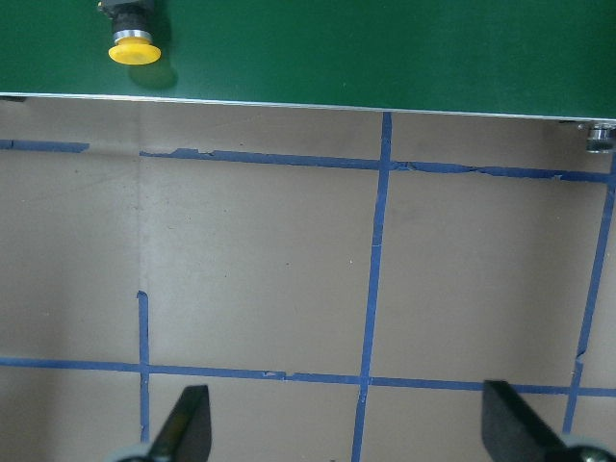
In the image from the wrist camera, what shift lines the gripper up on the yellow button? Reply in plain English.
Shift it 149 mm left and 175 mm up.
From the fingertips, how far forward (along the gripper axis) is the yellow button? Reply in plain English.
I'd say 204 mm.
